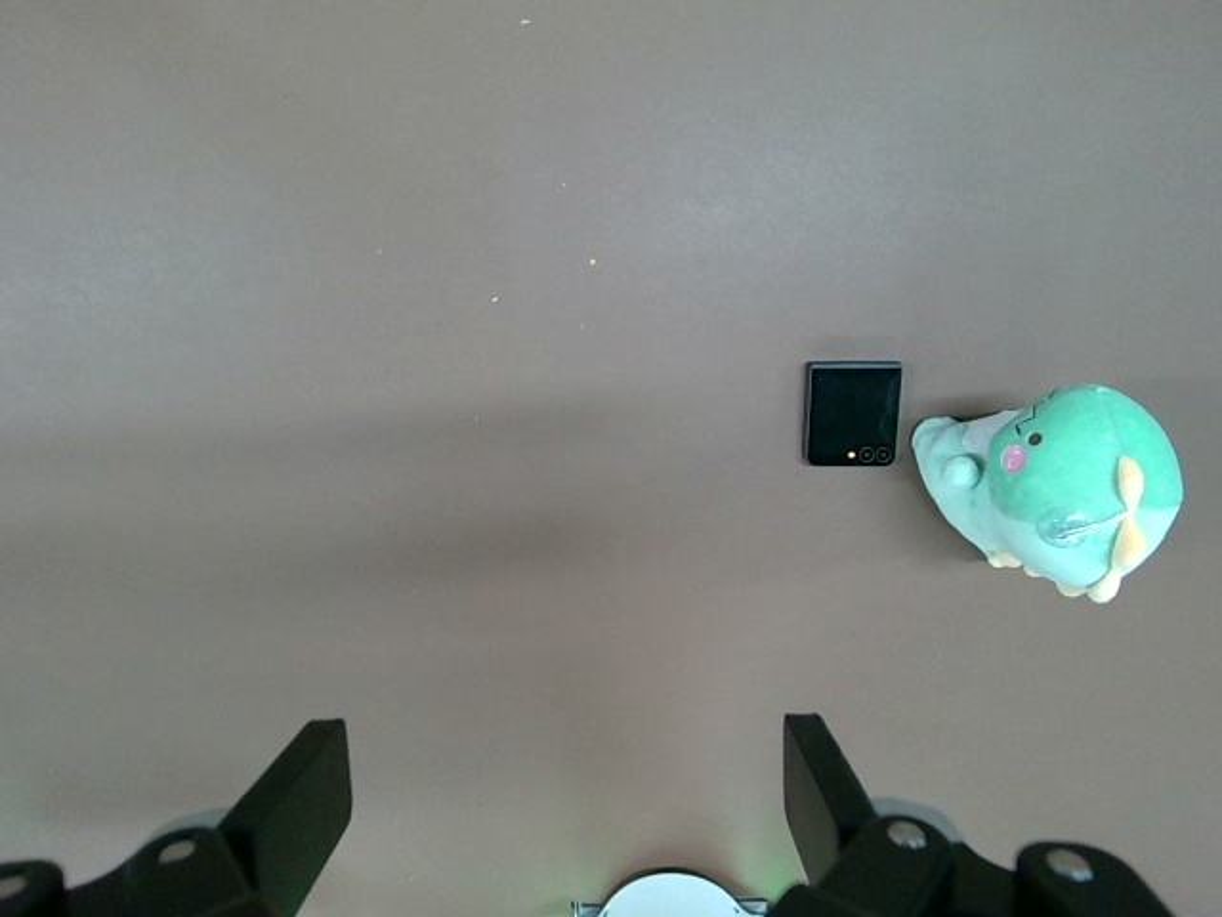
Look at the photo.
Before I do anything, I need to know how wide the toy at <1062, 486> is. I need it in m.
Probably around 0.159 meters.

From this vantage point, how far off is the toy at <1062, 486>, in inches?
Looks like 16.9 inches.

